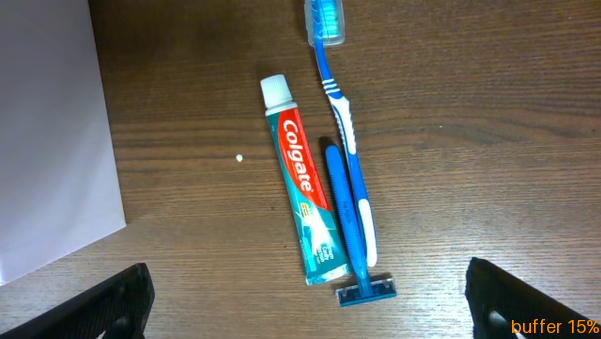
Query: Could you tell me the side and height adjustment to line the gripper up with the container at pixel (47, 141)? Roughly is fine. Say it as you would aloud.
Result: fourteen centimetres left, one centimetre up
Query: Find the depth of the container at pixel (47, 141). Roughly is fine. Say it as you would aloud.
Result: seventeen centimetres
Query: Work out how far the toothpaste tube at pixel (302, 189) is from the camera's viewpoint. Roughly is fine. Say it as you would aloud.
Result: twenty centimetres
